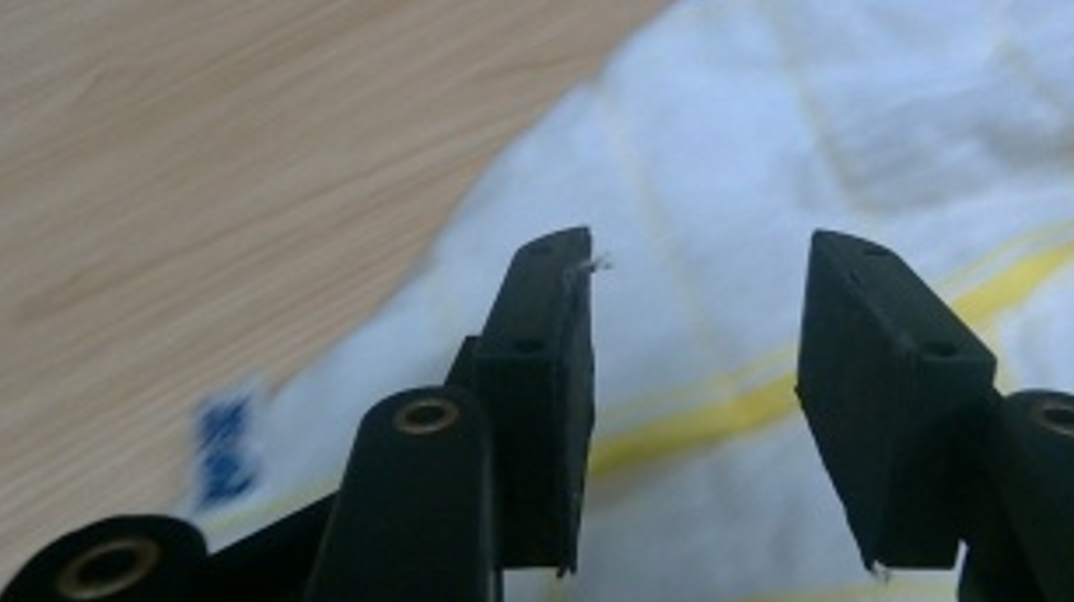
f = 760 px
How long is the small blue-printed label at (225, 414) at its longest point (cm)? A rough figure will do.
2 cm or so.

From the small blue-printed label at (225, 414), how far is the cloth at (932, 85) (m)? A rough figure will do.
Approximately 0.17 m.

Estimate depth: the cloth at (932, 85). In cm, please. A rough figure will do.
17 cm, roughly.

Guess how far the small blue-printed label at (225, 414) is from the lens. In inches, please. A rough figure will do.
It's 6 in away.

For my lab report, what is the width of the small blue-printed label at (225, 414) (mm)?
Something like 11 mm.

